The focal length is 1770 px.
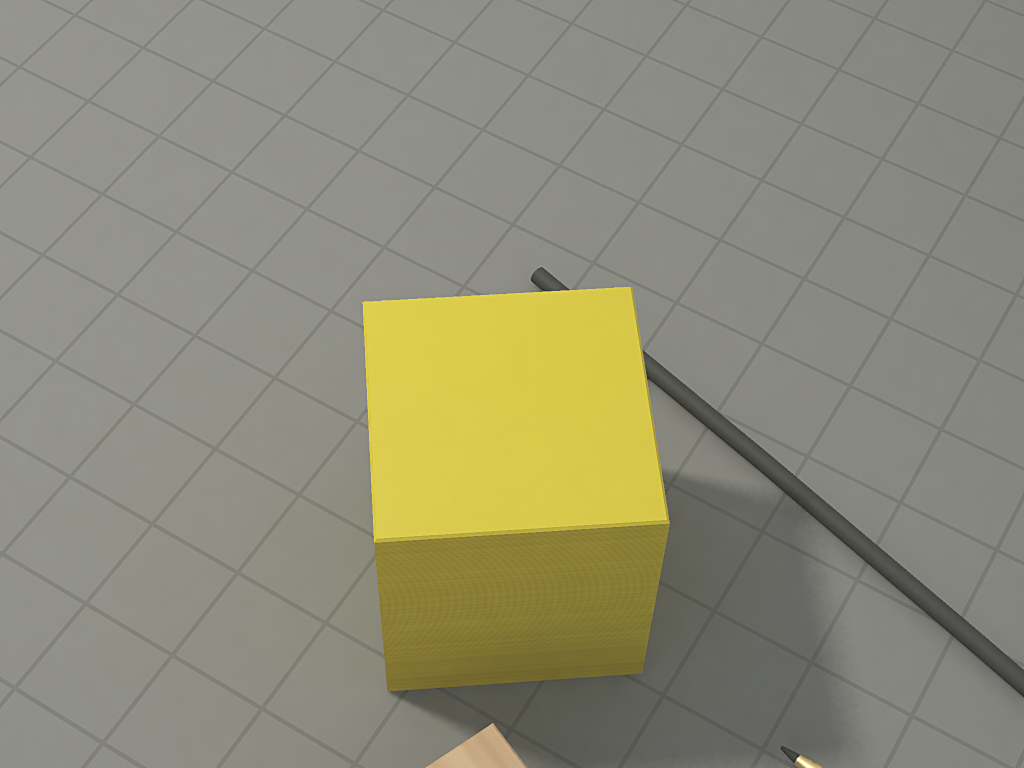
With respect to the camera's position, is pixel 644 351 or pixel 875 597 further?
pixel 644 351

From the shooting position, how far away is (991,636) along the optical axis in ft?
1.296

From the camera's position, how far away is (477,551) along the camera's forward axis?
1.104ft

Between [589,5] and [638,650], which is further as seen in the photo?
[589,5]

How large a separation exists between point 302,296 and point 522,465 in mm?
125

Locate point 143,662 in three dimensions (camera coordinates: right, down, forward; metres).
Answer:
(-0.081, 0.061, 0.387)

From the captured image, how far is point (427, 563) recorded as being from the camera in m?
0.339

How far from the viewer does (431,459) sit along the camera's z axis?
1.117 feet

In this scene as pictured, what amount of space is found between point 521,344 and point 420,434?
0.029 meters

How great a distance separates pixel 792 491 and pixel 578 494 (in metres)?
0.092

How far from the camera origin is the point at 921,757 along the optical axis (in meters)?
0.378

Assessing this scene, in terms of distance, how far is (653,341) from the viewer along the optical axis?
0.440 m

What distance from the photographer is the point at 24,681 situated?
384 millimetres

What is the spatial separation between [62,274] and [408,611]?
0.151m

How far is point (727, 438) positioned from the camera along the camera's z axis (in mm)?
420

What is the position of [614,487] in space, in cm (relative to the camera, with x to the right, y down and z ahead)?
(2.0, 2.0, 33.8)

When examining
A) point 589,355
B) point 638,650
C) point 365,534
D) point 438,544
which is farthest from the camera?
point 365,534

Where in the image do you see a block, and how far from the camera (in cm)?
(512,487), 33.7 cm
